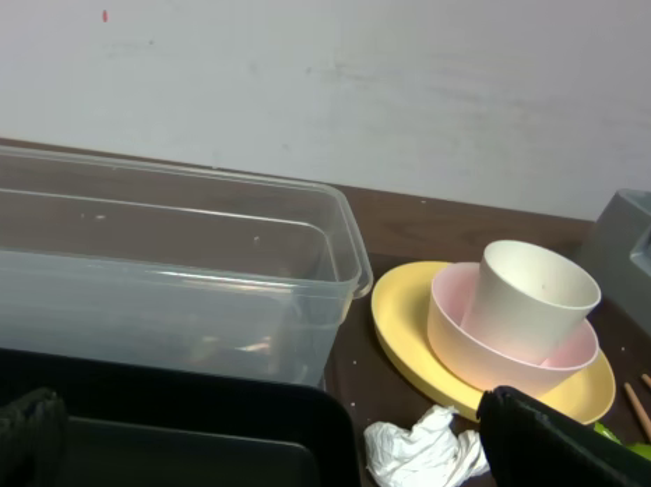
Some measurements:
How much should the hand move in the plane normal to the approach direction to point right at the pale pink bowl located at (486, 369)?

0.146 m right, 0.134 m down

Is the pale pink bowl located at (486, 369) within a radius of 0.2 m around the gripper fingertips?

no

